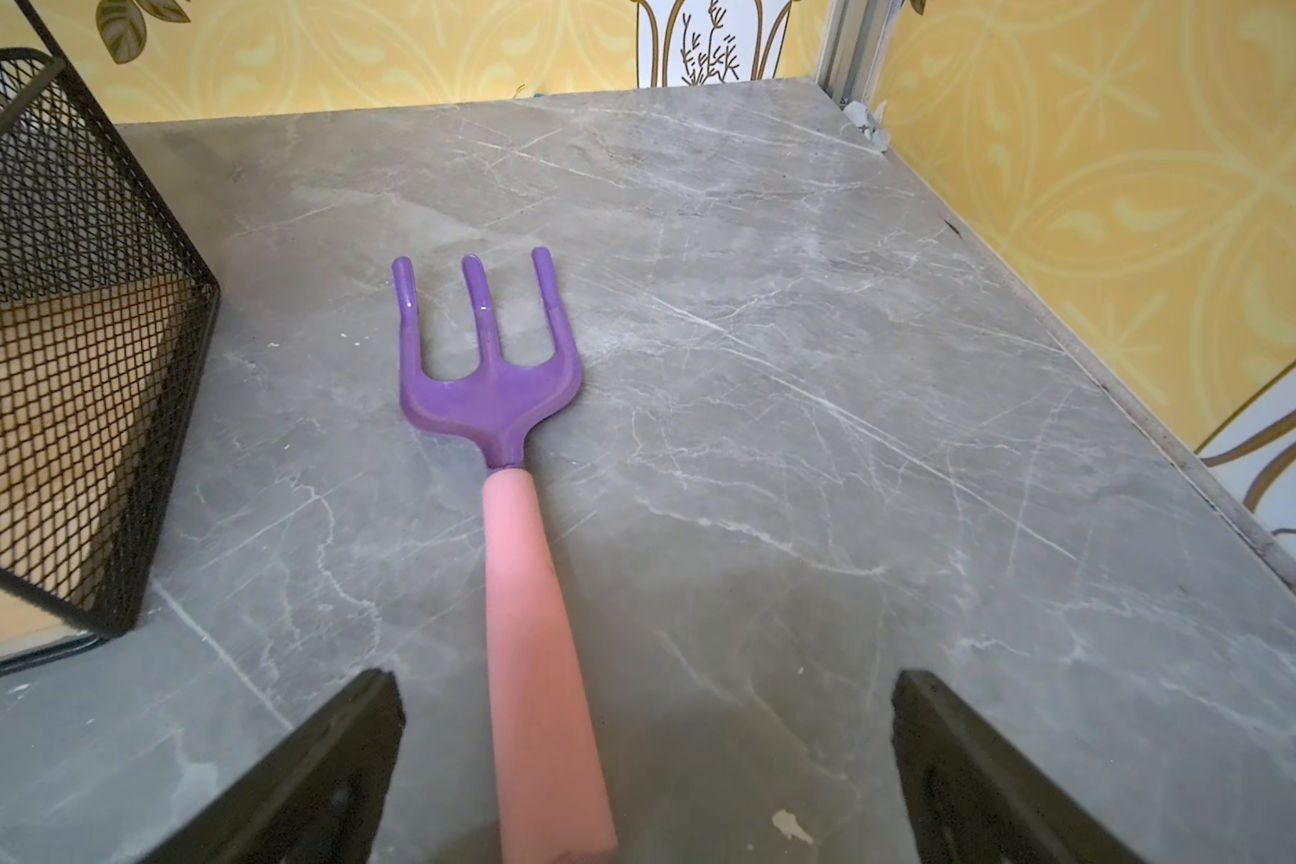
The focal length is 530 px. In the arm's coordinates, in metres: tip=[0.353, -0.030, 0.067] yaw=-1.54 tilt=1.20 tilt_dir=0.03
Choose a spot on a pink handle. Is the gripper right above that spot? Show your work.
Pink handle: pixel (549, 777)
Spot straight below the gripper: (633, 765)
Offset right in the image ≈ -0.020 m
Offset up in the image ≈ -0.004 m
Image right, in the arm's axes = (cos(yaw), sin(yaw)) = (cos(-1.54), sin(-1.54)) = (0.031, -1.000)
Image up, in the arm's axes = (-sin(yaw), cos(yaw)) = (1.000, 0.031)
Move = offset right × image right + offset up × image up = -0.020 × (0.031, -1.000) + (-0.004) × (1.000, 0.031) = (-0.005, 0.020) m
Target = tip + move = (0.353, -0.030) + (-0.005, 0.020) = (0.348, -0.010) m
Distance to move = √((-0.005)² + 0.020²) = 0.021 m
Lined up (within 0.02 m)? 0.021 ≥ 0.02, so no
